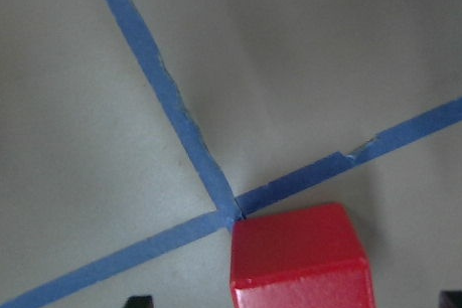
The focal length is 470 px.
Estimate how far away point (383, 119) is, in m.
0.194
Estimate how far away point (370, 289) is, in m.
0.160
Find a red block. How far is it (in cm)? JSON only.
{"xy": [304, 300], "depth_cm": 16.0}
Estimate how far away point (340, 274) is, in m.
0.158
